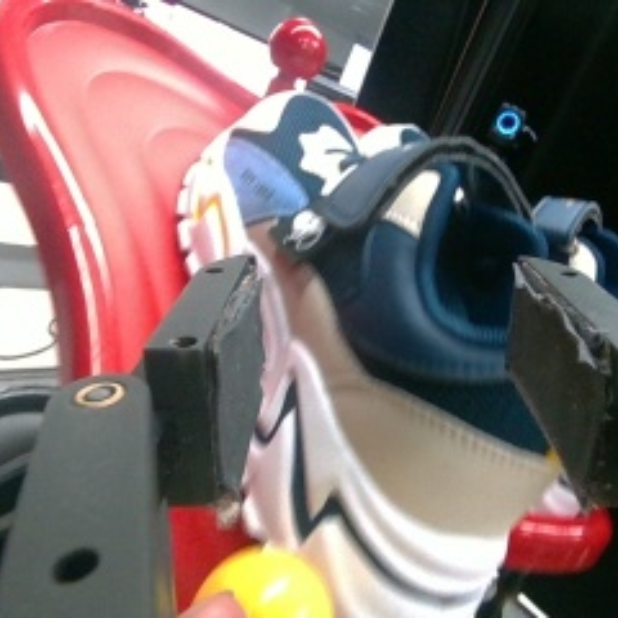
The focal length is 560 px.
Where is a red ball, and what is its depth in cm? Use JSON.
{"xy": [297, 45], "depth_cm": 30.1}
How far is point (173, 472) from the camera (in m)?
0.08
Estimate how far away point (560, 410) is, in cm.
9.2
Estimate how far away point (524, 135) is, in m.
1.39
